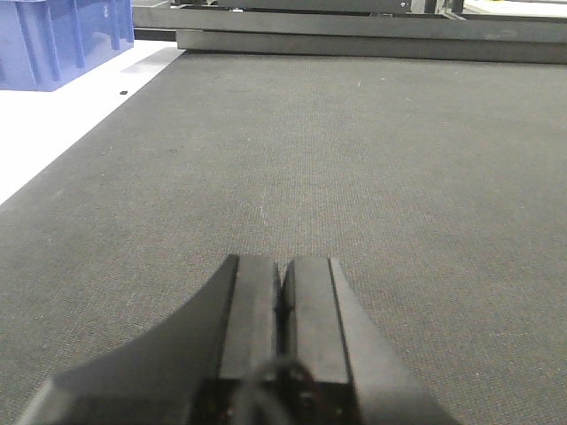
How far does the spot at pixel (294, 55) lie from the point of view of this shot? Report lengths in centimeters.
99.7 centimeters
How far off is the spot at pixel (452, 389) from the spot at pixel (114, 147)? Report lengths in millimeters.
421 millimeters
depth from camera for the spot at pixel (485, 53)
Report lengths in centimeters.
94.3 centimeters
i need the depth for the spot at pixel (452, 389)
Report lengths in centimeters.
22.3 centimeters
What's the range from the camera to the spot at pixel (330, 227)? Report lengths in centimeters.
35.7 centimeters
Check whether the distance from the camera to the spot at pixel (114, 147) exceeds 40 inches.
No
